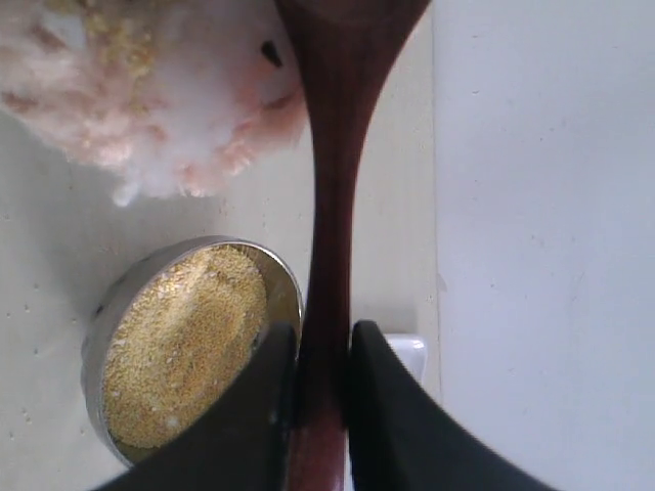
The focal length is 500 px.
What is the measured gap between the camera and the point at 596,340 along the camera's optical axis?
1.618 ft

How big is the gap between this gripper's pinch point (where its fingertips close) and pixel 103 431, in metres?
0.18

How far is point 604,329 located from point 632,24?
0.895 feet

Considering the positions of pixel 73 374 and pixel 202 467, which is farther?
pixel 73 374

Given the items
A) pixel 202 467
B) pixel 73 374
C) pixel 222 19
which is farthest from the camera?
pixel 73 374

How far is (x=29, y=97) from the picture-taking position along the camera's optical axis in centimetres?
11.1

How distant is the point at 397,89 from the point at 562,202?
0.19 metres

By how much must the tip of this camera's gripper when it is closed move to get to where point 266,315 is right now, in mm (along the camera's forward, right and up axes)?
(229, -40, -31)

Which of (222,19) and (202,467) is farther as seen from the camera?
(222,19)

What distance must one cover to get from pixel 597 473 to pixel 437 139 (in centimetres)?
38.8

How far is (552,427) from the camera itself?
0.55 m

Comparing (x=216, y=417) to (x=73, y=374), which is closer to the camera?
(x=216, y=417)

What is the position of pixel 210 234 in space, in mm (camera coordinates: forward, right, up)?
(351, -80, -7)

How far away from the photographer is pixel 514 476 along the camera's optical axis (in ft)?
0.21

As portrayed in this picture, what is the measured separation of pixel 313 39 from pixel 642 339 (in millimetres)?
482

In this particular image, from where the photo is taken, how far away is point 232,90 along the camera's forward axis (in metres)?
0.13

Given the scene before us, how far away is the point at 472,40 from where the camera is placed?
0.49 metres

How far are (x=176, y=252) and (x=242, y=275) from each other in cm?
5.9

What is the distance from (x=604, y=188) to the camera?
0.45 meters

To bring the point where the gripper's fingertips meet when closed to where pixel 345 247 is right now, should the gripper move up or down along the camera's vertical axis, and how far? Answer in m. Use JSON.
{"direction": "up", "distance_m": 0.027}

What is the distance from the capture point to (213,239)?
0.29 m

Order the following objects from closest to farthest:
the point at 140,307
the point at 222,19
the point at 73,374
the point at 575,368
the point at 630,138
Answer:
the point at 222,19 → the point at 140,307 → the point at 73,374 → the point at 630,138 → the point at 575,368

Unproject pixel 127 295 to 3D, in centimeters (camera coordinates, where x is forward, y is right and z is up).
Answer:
(25.5, -9.9, -3.5)

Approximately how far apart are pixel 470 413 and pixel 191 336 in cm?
44.9

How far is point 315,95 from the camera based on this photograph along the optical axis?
0.352ft

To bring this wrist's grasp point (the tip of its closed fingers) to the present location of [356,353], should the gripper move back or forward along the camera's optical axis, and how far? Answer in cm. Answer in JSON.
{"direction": "back", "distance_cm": 1.9}

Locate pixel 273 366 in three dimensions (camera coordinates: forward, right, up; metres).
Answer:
(0.092, -0.009, -0.026)
